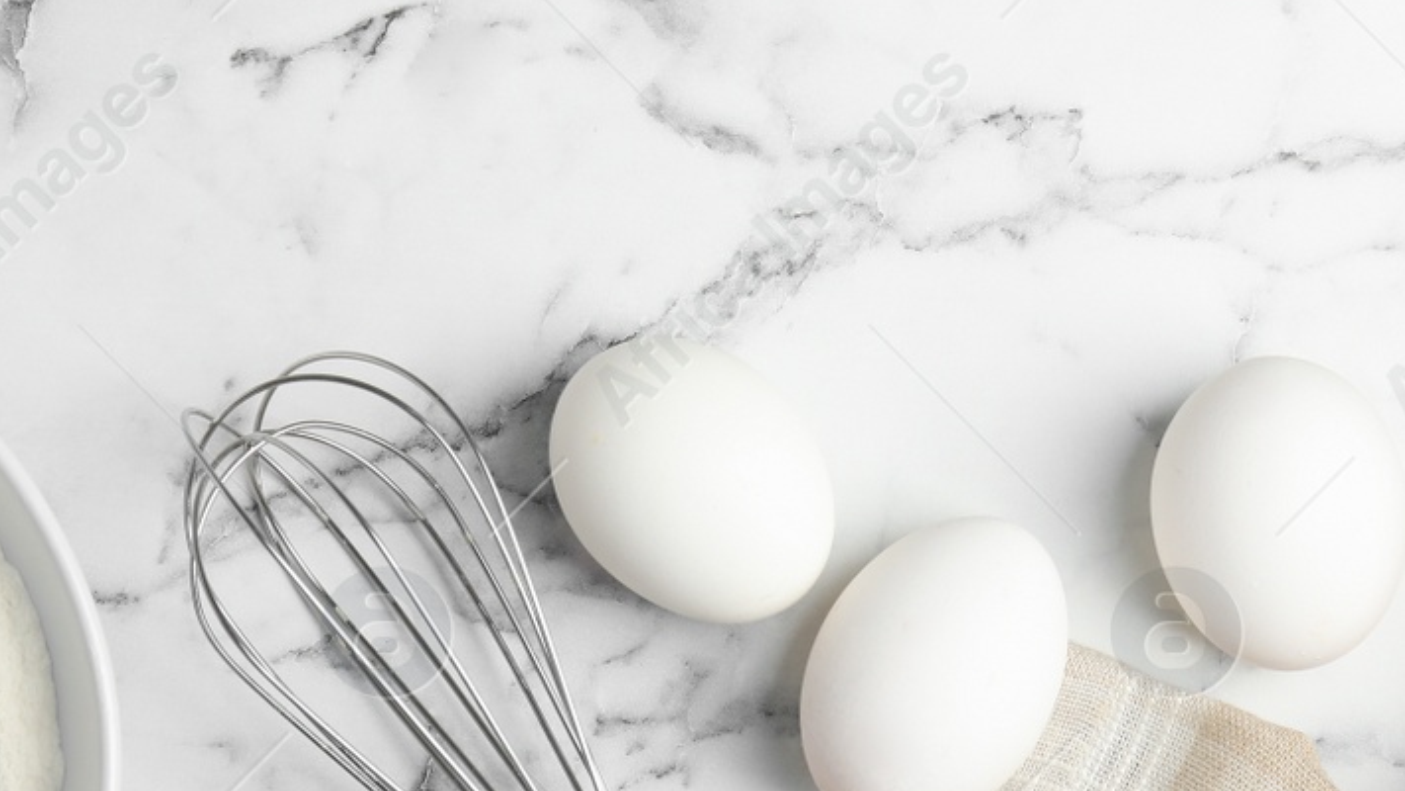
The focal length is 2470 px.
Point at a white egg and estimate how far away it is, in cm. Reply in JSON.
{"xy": [1281, 513], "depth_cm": 43.8}
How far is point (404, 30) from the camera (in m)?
0.47
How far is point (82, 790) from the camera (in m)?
0.42
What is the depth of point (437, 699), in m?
0.47
